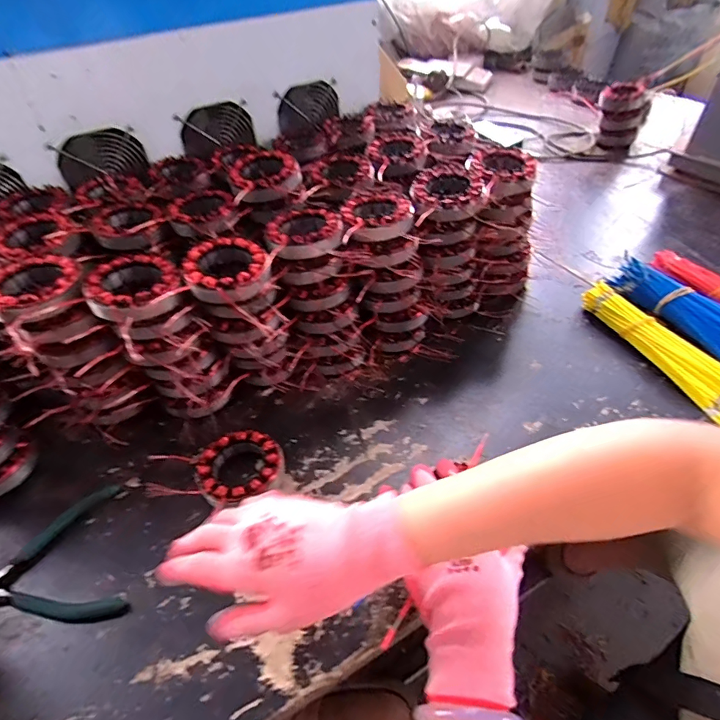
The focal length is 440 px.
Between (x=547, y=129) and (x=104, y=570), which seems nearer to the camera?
(x=104, y=570)

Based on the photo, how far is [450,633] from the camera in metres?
0.31

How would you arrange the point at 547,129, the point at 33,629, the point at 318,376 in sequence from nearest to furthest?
the point at 33,629 < the point at 318,376 < the point at 547,129

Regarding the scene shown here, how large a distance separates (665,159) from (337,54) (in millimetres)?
721

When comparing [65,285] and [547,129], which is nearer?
[65,285]

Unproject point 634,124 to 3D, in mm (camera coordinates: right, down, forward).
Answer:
(621, -531, 992)

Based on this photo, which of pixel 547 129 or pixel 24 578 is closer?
pixel 24 578

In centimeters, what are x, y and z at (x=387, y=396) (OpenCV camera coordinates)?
(3.5, 4.7, 55.4)

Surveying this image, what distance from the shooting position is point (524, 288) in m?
0.67

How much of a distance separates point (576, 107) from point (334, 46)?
2.545 feet

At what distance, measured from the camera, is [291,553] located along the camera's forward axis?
0.892 feet

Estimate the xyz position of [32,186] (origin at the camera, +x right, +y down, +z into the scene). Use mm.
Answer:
(-439, -233, 588)

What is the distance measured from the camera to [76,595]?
15.65 inches

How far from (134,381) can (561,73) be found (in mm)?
1482

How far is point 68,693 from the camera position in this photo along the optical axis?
34.5 cm

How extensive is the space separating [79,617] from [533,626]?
30.77 inches

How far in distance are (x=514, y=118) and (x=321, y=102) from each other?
69.3 cm

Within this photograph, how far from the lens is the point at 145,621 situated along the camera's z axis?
1.258 ft

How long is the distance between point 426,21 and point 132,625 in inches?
72.83

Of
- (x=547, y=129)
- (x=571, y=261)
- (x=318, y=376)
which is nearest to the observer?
(x=318, y=376)

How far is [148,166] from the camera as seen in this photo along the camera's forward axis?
0.65m

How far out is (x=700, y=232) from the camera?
75.7 cm

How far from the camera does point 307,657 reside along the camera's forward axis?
35.5cm
